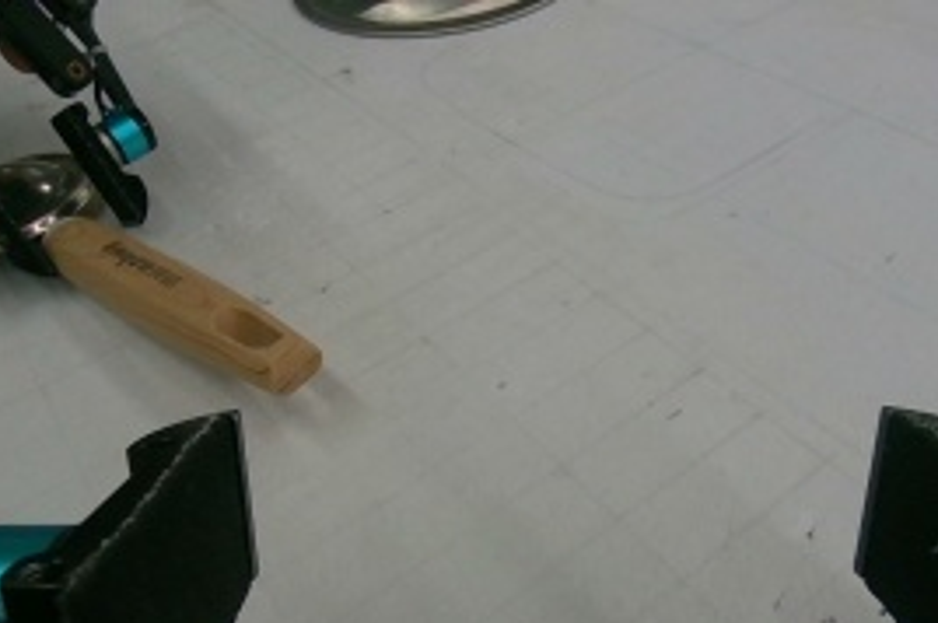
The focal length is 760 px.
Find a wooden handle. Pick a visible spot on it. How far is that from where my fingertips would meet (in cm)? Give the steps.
Where the fingertips would meet: at (535, 463), depth ≈ 11.2 cm
Wooden handle: at (194, 313), depth ≈ 19.9 cm
Forward = object depth − fingertip depth = 19.9 − 11.2 = 8.7 cm
Right of the fingertips ≈ -8.2 cm
Down from the fingertips ≈ -3.4 cm
Total distance = √(forward² + right² + down²) = √(8.7² + (-8.2)² + (-3.4)²) = 12.4 cm
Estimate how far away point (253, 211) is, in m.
0.263
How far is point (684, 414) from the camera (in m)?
0.190
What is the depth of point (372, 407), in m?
0.201
